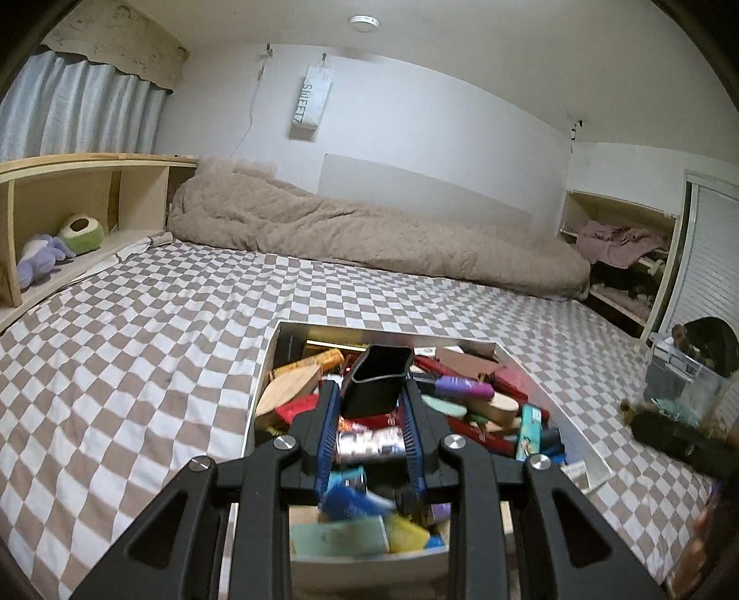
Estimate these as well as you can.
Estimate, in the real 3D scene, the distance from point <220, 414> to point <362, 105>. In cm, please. I'd say 129.7 centimetres.
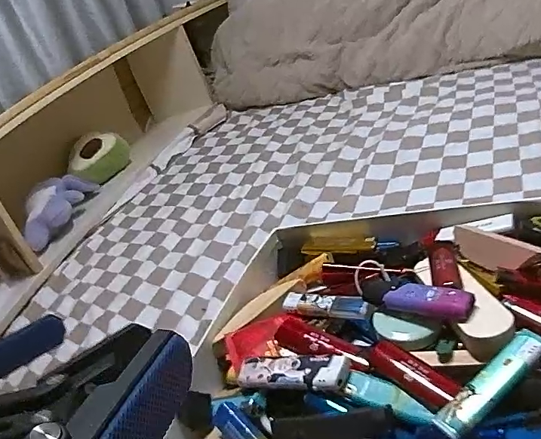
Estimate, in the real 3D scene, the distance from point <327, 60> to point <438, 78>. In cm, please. I'd say 27.0 centimetres.
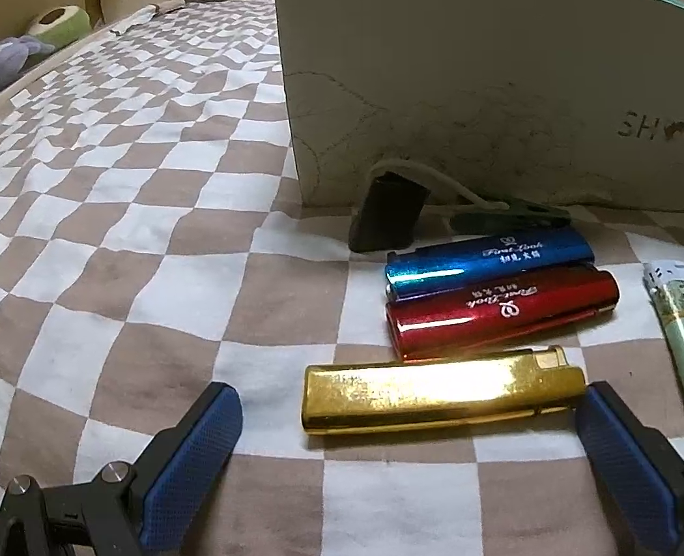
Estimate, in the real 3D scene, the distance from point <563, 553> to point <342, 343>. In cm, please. I'd say 8.8 centimetres.
